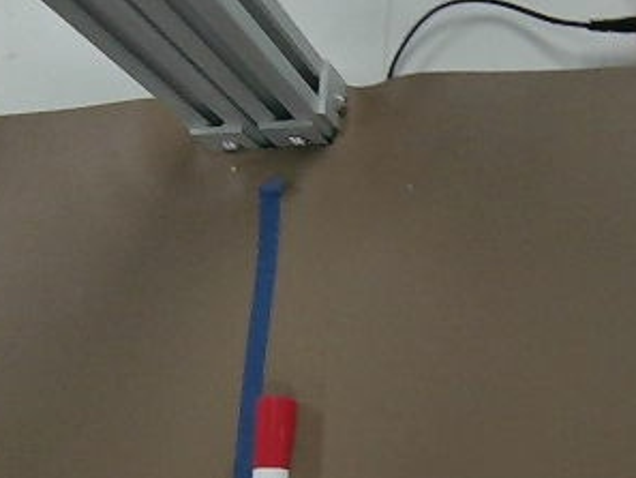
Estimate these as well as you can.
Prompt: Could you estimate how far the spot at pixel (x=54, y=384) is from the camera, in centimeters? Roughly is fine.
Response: 48 cm.

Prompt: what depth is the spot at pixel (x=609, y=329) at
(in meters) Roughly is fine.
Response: 0.39 m from the camera.

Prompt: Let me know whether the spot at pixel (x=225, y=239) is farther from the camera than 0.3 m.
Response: yes

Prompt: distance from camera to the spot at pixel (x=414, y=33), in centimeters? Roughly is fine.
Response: About 59 cm.

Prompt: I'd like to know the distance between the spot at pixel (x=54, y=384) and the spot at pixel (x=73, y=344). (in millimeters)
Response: About 21 mm.

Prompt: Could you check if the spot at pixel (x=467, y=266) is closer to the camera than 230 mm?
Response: no

